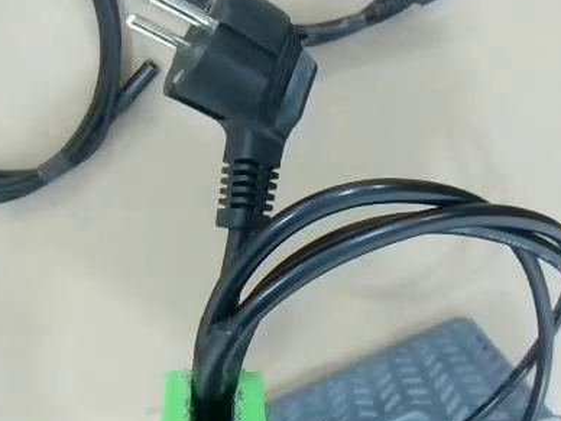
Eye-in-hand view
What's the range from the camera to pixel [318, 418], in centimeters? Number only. 32.0
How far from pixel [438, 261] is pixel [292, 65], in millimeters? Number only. 230
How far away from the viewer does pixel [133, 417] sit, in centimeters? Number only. 36.2
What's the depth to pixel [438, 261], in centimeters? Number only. 33.6
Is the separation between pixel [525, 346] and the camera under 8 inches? no
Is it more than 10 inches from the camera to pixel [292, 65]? no
